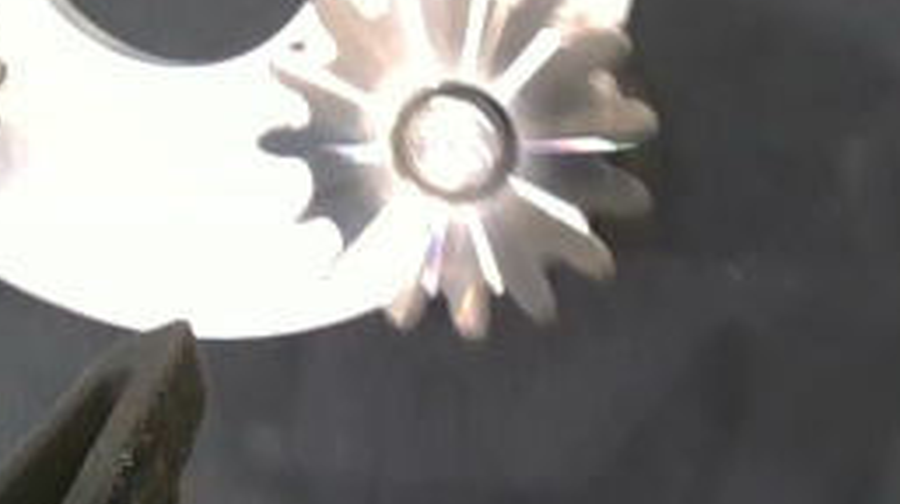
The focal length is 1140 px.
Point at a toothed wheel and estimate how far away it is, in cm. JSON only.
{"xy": [478, 113], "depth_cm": 13.8}
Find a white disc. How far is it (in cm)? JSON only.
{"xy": [127, 208], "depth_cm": 18.1}
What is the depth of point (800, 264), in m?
0.188
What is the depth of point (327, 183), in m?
0.144
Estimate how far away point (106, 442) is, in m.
0.103
